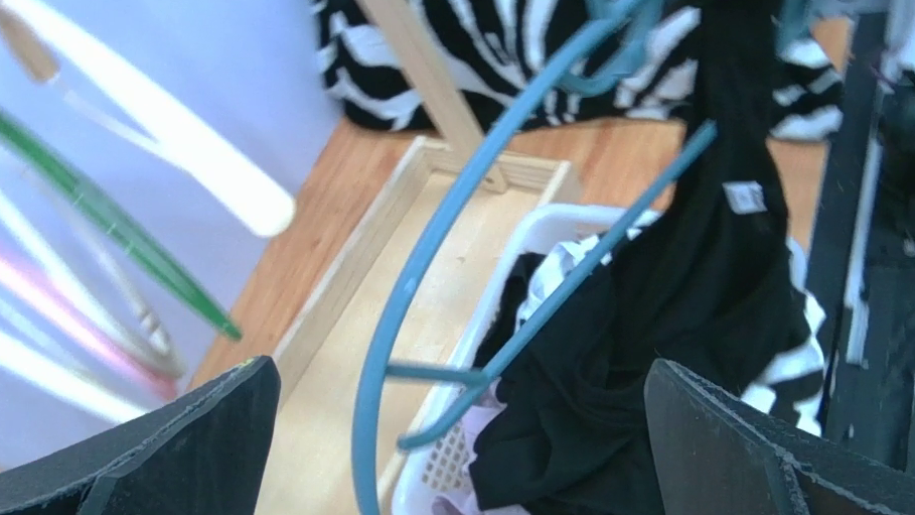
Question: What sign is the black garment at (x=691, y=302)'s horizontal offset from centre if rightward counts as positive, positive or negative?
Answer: Positive.

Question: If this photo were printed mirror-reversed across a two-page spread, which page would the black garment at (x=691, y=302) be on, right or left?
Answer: Left.

